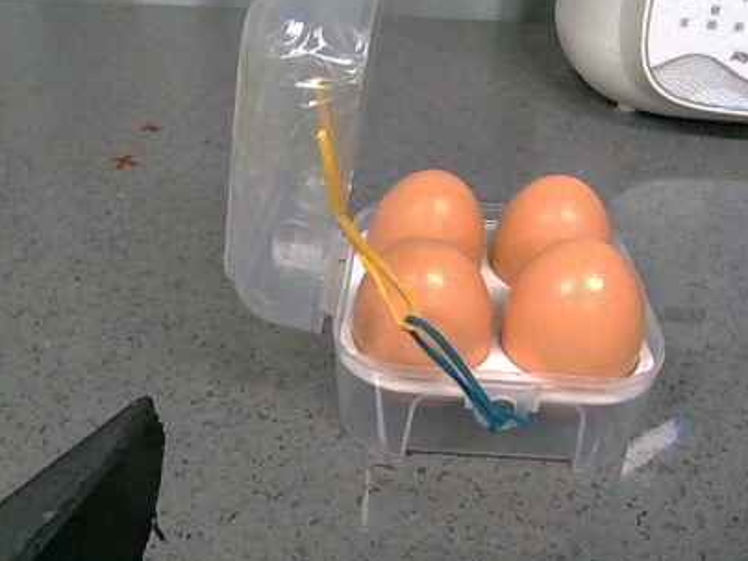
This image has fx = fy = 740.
camera-to-box distance (mm) = 199
the egg located at column 576, row 300 - width (mm) = 39
the egg located at column 576, row 300 distance from lens (mm) = 210
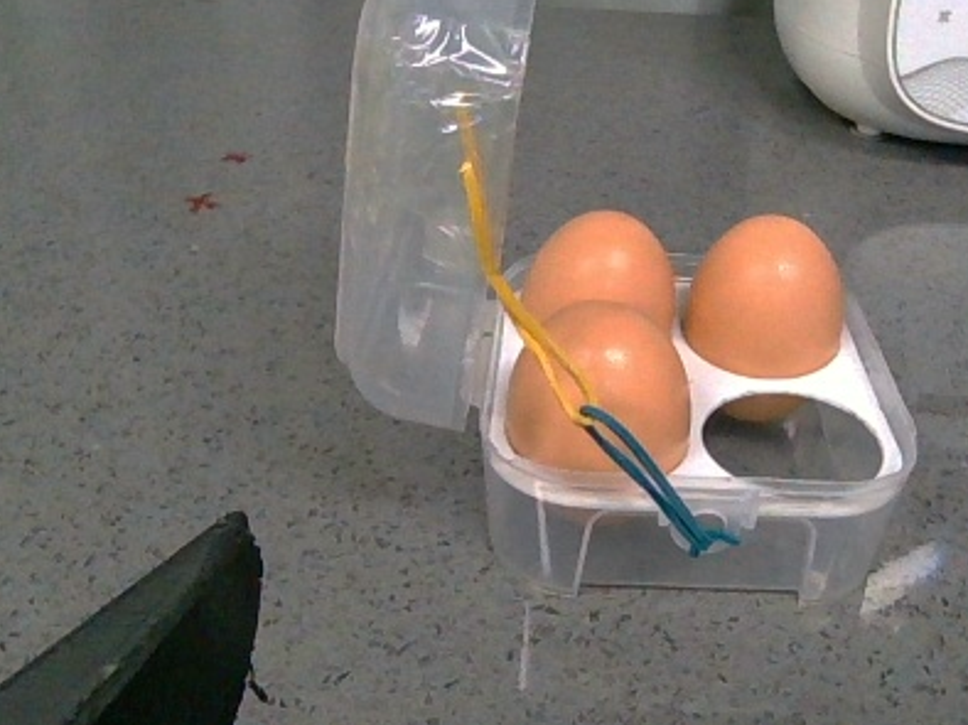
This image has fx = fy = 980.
camera-to-egg located at column 765, row 303 distance (mm) = 247
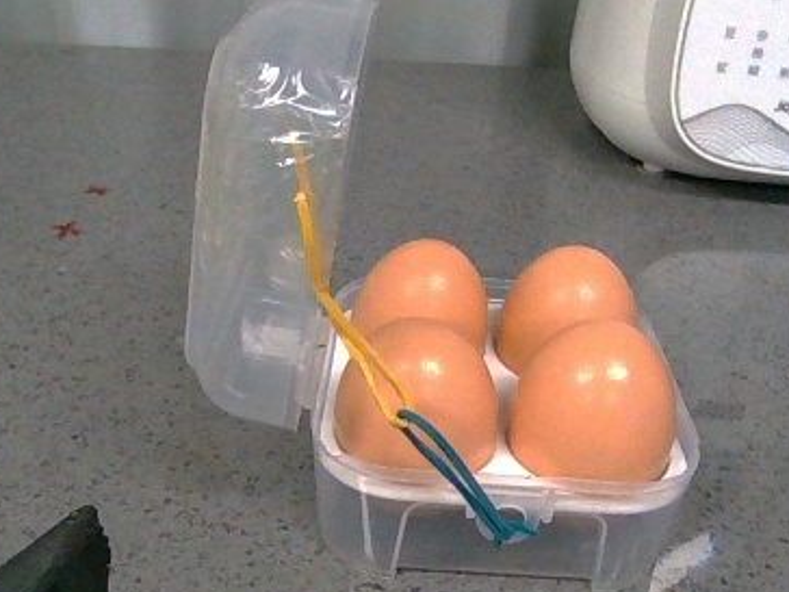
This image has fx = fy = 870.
camera-to-egg located at column 592, row 415 distance (mm) = 210
